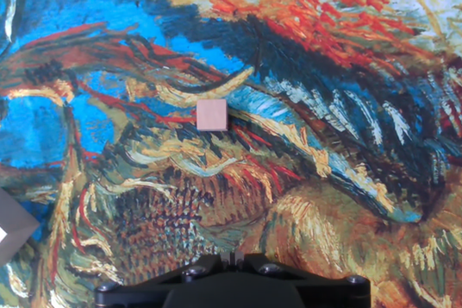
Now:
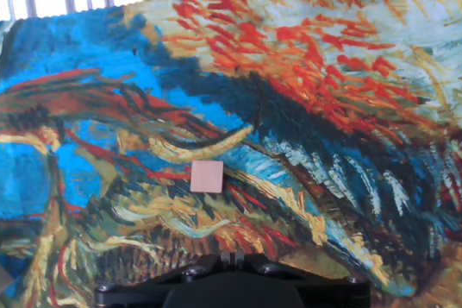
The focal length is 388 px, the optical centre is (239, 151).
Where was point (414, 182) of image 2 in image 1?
[413, 111]
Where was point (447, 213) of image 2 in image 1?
[449, 139]
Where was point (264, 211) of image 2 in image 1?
[269, 148]
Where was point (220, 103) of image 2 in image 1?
[221, 48]
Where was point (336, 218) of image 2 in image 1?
[339, 151]
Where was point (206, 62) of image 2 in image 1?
[205, 8]
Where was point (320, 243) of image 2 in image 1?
[324, 175]
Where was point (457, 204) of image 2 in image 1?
[458, 130]
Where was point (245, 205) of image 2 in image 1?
[250, 143]
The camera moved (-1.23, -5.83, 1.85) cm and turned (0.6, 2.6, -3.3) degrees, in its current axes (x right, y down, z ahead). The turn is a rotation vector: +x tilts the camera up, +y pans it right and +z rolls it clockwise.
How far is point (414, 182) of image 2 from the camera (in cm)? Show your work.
In image 1: (413, 111)
Lens distortion: small
Corrected for the turn = (413, 111) rotated by (-0.6, -2.6, 3.3) degrees = (394, 125)
Shift in y = 125 - 182 = -57 px
Pixels from centre = 125 - 151 = -26 px
Depth = (focal length * move down - pixels from centre * move ahead) / shift = (388 * (-5.83) - (-26) * 1.85) / (-57) = (-2262.04 - (-48.1)) / (-57) = -2213.94 / (-57) = 38.8 cm
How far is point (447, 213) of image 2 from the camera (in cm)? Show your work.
In image 1: (449, 139)
Lens distortion: small
Corrected for the turn = (449, 139) rotated by (-0.6, -2.6, 3.3) degrees = (427, 155)
Shift in y = 155 - 213 = -58 px
Pixels from centre = 155 - 151 = 4 px
Depth = (focal length * move down - pixels from centre * move ahead) / shift = (388 * (-5.83) - 4 * 1.85) / (-58) = (-2262.04 - 7.4) / (-58) = -2269.44 / (-58) = 39.1 cm
